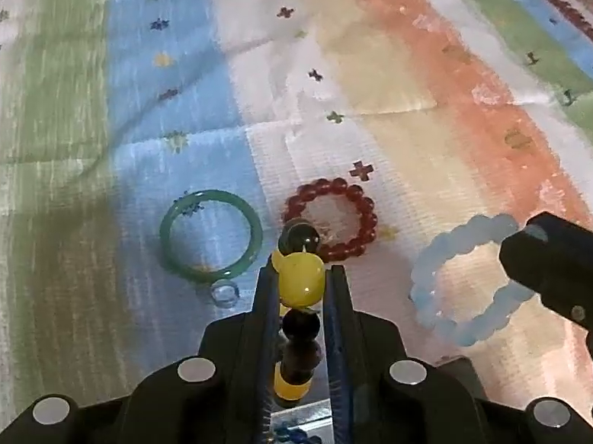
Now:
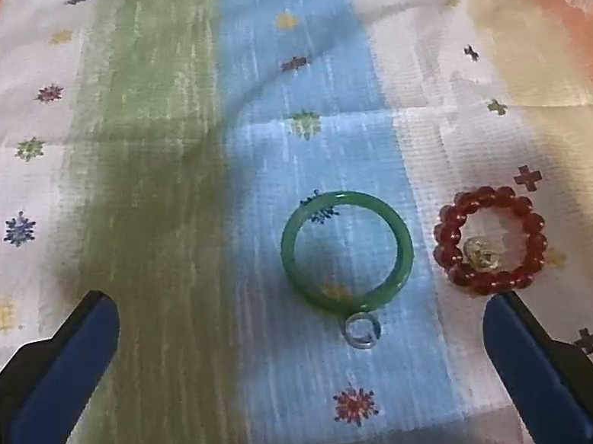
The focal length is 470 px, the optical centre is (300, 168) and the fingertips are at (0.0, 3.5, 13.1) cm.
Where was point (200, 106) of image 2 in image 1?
[94, 132]
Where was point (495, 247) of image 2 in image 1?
[332, 226]
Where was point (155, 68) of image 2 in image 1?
[59, 103]
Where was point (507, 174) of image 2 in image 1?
[343, 169]
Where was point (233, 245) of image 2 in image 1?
[123, 237]
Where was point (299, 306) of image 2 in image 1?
[176, 280]
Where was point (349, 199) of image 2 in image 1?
[211, 196]
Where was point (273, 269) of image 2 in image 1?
[155, 254]
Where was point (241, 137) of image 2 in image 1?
[126, 154]
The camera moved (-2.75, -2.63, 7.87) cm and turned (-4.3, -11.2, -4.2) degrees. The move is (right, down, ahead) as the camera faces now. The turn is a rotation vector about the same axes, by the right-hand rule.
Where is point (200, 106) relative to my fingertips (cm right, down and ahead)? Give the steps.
Match in image 1: (94, 132)
Lens distortion: too large to triangulate
Depth by eye ≈ 31.5 cm
Right of the camera ≈ -6.9 cm
Down from the camera ≈ -4.3 cm
Offset = (right, down, depth) - fingertips = (-6.9, -4.3, 31.5) - (0.0, 3.5, 13.1) = (-6.9, -7.8, 18.4) cm
Would the fingertips close on that exact spot? no
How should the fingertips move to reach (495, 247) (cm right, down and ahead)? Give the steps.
Match in image 1: (332, 226)
Lens distortion: too large to triangulate
Depth by eye ≈ 26.2 cm
Right of the camera ≈ 11.7 cm
Down from the camera ≈ 4.7 cm
Offset = (right, down, depth) - fingertips = (11.7, 4.7, 26.2) - (0.0, 3.5, 13.1) = (11.7, 1.2, 13.1) cm
Would the fingertips close on that exact spot? no
